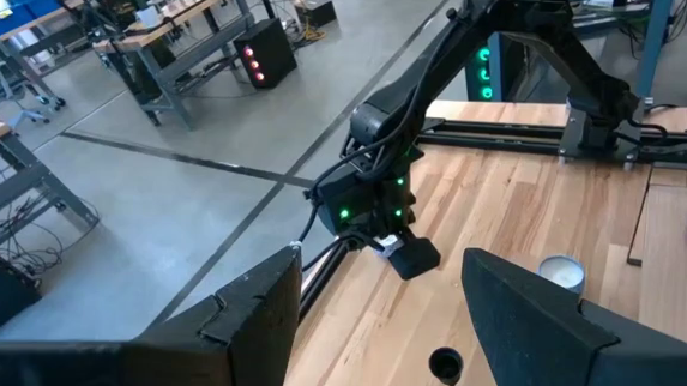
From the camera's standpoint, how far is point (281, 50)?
3.801 m

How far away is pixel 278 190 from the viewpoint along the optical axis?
2520 millimetres

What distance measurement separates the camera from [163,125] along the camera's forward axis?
12.744 feet

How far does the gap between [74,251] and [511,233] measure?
2983mm

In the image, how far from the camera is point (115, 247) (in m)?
2.582

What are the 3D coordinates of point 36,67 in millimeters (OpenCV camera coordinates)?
(-4247, -1731, 5386)

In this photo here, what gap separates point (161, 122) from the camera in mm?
3961

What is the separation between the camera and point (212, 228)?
2.430 m

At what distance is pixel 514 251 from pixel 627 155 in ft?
0.943

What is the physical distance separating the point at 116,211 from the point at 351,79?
7.193 feet

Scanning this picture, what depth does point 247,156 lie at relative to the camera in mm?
2963

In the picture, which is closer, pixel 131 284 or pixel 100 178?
pixel 131 284

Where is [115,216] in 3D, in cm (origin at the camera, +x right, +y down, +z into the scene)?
(-169.5, 17.5, 287.5)

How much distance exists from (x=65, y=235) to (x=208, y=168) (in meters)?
1.144

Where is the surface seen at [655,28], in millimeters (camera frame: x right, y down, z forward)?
(1174, -620, 1453)

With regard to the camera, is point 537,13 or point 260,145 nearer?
point 537,13

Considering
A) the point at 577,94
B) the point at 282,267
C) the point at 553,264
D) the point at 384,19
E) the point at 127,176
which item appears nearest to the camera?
the point at 282,267

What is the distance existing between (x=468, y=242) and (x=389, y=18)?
13.765ft

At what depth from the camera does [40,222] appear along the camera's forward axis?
297.2 centimetres

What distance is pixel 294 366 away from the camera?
599 millimetres

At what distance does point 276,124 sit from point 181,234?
4.045 ft

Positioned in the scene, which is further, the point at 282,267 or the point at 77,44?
the point at 77,44

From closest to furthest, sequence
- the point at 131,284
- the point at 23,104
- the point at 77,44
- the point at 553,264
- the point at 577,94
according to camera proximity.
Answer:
the point at 553,264
the point at 577,94
the point at 131,284
the point at 23,104
the point at 77,44
